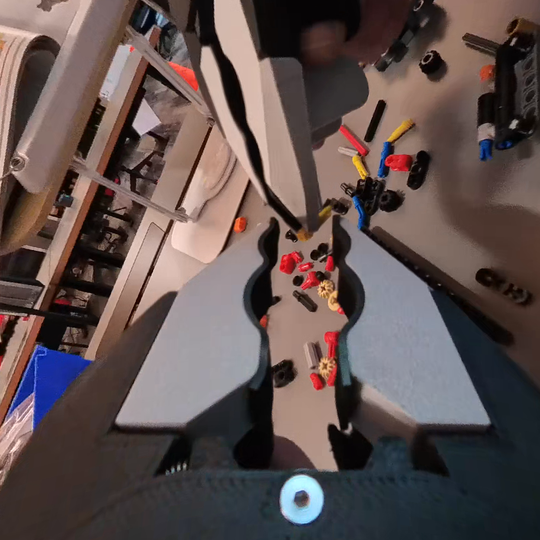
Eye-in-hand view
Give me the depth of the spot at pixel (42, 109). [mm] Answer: 289 mm, roughly.
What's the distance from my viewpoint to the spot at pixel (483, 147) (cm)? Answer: 14.4 cm or so.
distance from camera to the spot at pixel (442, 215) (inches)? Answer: About 7.0 in from the camera.
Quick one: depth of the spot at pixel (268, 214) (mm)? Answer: The spot at pixel (268, 214) sits about 322 mm away.
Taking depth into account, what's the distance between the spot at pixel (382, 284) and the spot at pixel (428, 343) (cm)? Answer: Straight line: 2.3 cm.
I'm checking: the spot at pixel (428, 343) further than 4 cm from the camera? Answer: Yes.
